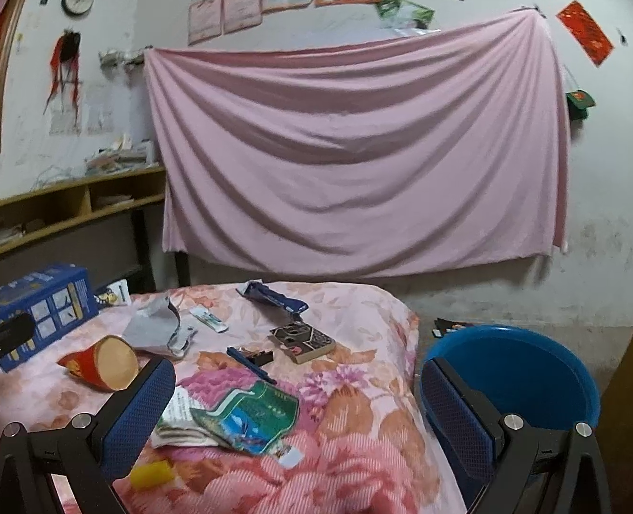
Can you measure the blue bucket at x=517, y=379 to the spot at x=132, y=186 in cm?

The straight-line distance between the blue bucket at x=517, y=379 and the spot at x=132, y=186 is 148.3 cm.

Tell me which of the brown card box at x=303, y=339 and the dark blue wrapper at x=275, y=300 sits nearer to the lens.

In the comparison between the brown card box at x=303, y=339 and the dark blue wrapper at x=275, y=300, the closer to the camera is the brown card box.

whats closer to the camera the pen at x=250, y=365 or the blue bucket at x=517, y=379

Depth-wise, of the pen at x=250, y=365 and the blue bucket at x=517, y=379, the nearer is the pen.

